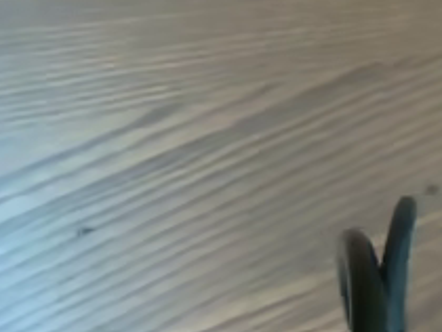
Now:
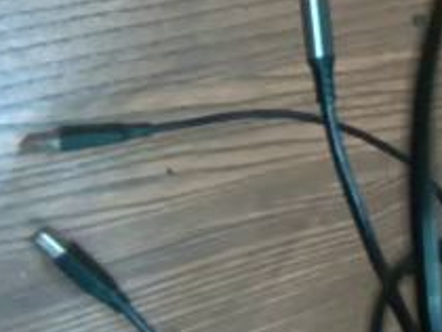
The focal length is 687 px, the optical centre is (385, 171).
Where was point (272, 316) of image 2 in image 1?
out of view
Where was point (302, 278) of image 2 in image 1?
out of view
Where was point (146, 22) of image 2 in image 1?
[229, 244]
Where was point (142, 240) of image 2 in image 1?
out of view
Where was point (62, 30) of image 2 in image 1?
[169, 267]
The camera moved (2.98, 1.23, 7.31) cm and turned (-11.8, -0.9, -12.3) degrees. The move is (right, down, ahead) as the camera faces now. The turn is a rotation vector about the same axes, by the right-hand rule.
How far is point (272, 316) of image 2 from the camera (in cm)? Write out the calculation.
In image 1: out of view, so can't triangulate
Depth ≈ 36.2 cm
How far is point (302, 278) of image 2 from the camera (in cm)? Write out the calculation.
In image 1: out of view, so can't triangulate
Depth ≈ 37.5 cm
